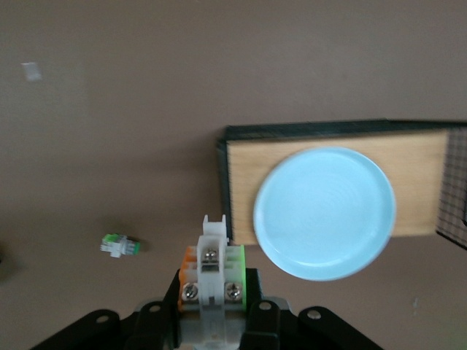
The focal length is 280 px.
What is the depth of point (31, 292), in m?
0.593
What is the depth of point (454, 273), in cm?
59.4
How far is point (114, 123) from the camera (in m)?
0.514
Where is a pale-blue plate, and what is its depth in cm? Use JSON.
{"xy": [325, 214], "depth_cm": 38.7}
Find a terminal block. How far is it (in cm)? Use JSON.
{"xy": [211, 262], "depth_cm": 12.4}
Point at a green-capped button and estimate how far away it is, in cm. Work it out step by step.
Pixel: (120, 246)
Edge pixels: (101, 242), (138, 250)
Size in the image = √((138 - 101)² + (250 - 242)²) = 38 px
True size ≈ 7.0 cm
Depth = focal length × true size / size in the image = 280 × 7.0 / 38 = 51.6 cm
